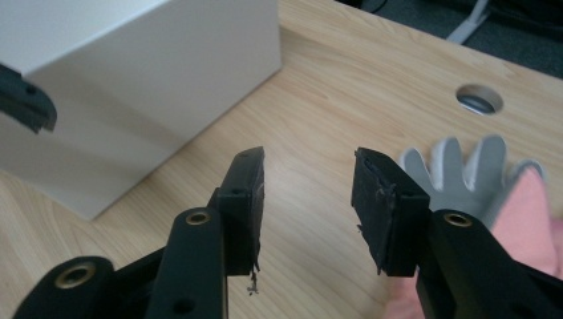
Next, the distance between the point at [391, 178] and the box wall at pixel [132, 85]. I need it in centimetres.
22.1 centimetres.
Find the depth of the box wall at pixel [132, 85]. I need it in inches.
9.1 inches.
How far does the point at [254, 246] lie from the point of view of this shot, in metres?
0.077 metres.
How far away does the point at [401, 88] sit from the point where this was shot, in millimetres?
350 millimetres.
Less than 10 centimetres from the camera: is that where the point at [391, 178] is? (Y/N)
Y.
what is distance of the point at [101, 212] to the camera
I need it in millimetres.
276 millimetres.
